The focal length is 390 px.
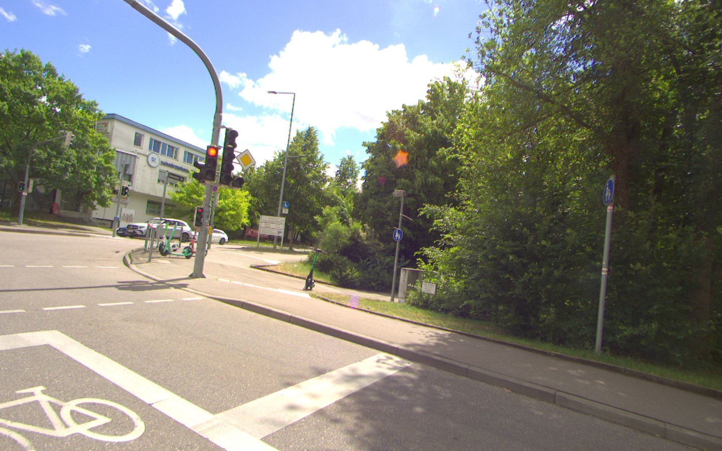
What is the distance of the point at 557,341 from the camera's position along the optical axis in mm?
7515

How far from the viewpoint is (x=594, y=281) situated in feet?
24.9

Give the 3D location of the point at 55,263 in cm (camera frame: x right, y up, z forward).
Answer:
(-740, -89, 942)

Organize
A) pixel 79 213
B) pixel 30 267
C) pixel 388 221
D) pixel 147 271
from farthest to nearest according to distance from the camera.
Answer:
1. pixel 79 213
2. pixel 388 221
3. pixel 147 271
4. pixel 30 267

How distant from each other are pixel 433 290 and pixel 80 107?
34.1 m

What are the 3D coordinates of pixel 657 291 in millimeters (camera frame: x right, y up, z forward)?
(5168, -1104, 6738)

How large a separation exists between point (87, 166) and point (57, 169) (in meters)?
3.32

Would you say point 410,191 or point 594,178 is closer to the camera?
point 594,178

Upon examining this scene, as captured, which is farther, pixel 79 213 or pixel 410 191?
pixel 79 213

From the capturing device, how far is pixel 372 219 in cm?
2921

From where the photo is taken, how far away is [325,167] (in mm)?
26663

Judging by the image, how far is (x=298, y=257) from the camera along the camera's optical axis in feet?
71.3

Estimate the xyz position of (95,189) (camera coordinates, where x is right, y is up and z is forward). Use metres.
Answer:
(-21.24, 2.80, 31.37)

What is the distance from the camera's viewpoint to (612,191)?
20.9 feet

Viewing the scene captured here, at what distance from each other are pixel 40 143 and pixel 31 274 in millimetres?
27054

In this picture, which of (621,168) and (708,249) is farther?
(621,168)

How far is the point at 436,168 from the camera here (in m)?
22.4

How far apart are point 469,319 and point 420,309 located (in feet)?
5.64

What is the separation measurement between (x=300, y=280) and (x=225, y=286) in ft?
24.5

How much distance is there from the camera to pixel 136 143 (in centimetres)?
4221

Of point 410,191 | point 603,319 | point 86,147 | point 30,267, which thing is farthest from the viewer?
point 86,147

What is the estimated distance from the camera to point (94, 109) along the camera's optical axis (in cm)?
3248

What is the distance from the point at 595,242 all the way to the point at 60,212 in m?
47.5
